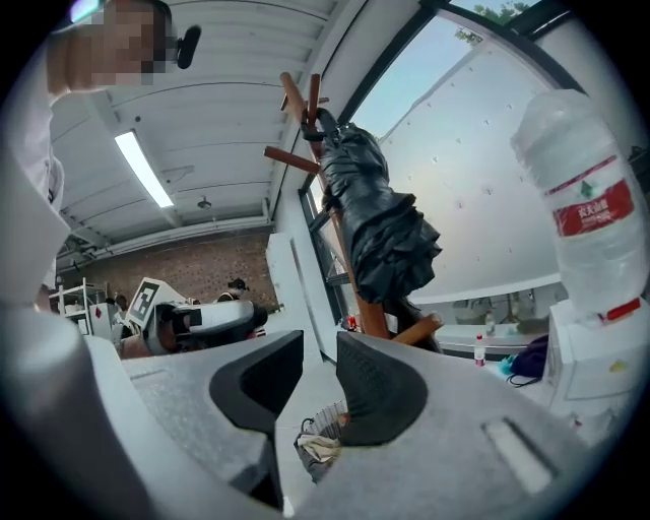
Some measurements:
Question: Next, the distance between the surface at column 294, row 296 and the surface at column 328, row 276.
A) 0.2 feet B) 1.8 feet C) 0.9 feet D) 0.4 feet
Answer: B

Question: What's the additional depth of the surface at column 294, row 296 compared with the surface at column 375, row 270?
A) 6.5 feet B) 4.0 feet C) 10.7 feet
Answer: A

Question: How far is it from the surface at column 318, row 253 over to the surface at column 326, row 363?
A) 5.6 feet B) 10.2 feet
Answer: A

Question: what is distance of the surface at column 236, row 173 to the camera
A) 8.8 feet B) 6.1 feet C) 4.3 feet
Answer: B

Question: Estimate the true distance between the surface at column 375, row 270 and the surface at column 236, row 173.
A) 8.2 feet B) 17.4 feet
Answer: A

Question: camera to the surface at column 208, row 186 distance pls
A) 12.4 feet B) 6.2 feet C) 24.9 feet
Answer: B

Question: how far away is the surface at column 328, row 276 from the camera in this shot
A) 4.7 feet B) 3.2 feet C) 7.0 feet
Answer: C

